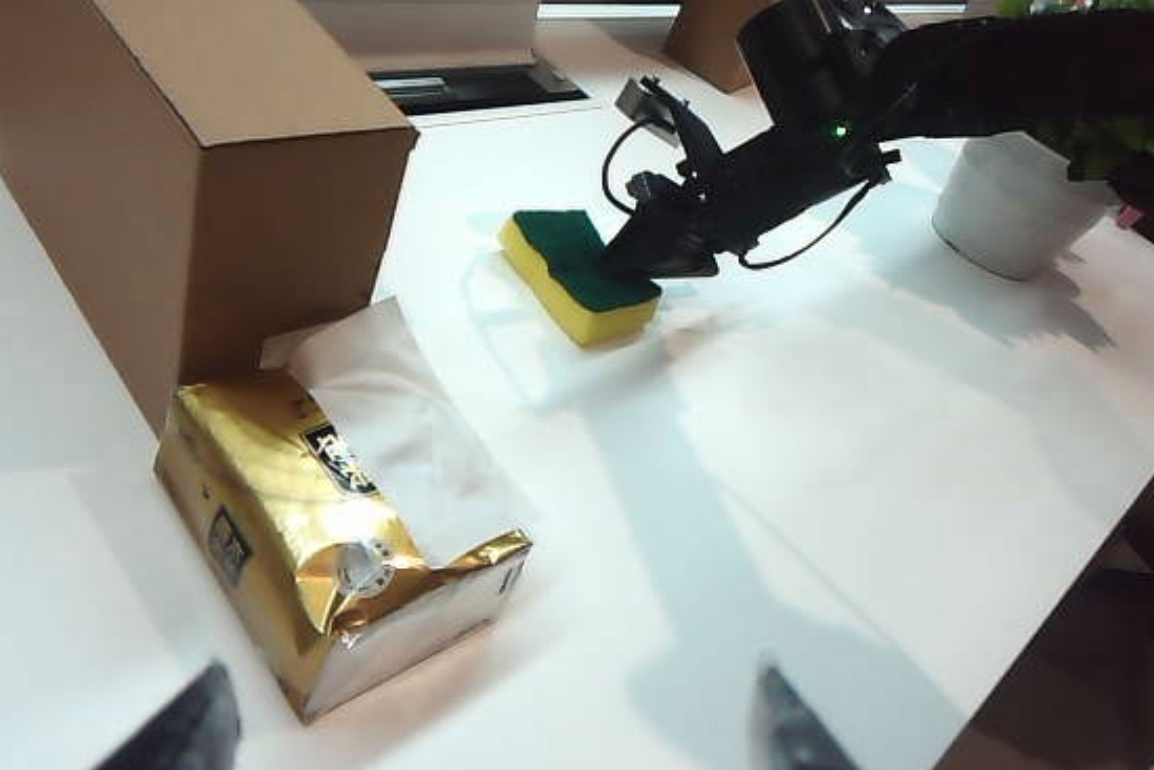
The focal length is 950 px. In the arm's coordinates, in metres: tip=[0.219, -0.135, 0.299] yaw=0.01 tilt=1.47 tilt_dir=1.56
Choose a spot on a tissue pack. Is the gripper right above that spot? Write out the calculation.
Tissue pack: pixel (338, 533)
Spot straight below the gripper: below the image
Gap right in the image ≈ -0.030 m
Gap up in the image ≈ 0.196 m
Image right, in the arm's axes = (cos(yaw), sin(yaw)) = (cos(0.01), sin(0.01)) = (1.000, 0.010)
Image up, in the arm's axes = (-sin(yaw), cos(yaw)) = (-0.010, 1.000)
Move = gap right × image right + gap up × image up = -0.030 × (1.000, 0.010) + 0.196 × (-0.010, 1.000) = (-0.032, 0.196) m
New position = tip + move = (0.219, -0.135) + (-0.032, 0.196) = (0.187, 0.061) m
Length of the move = √((-0.032)² + 0.196²) = 0.199 m
Lined up (within 0.02 m)? 0.199 ≥ 0.02, so no
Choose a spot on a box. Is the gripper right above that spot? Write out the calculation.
Box: pixel (171, 129)
Spot straight below the gripper: below the image
Gap right in the image ≈ -0.123 m
Gap up in the image ≈ 0.268 m
Image right, in the arm's axes = (cos(yaw), sin(yaw)) = (cos(0.01), sin(0.01)) = (1.000, 0.010)
Image up, in the arm's axes = (-sin(yaw), cos(yaw)) = (-0.010, 1.000)
Move = gap right × image right + gap up × image up = -0.123 × (1.000, 0.010) + 0.268 × (-0.010, 1.000) = (-0.126, 0.267) m
New position = tip + move = (0.219, -0.135) + (-0.126, 0.267) = (0.093, 0.132) m
Length of the move = √((-0.126)² + 0.267²) = 0.295 m
Lined up (within 0.02 m)? 0.295 ≥ 0.02, so no
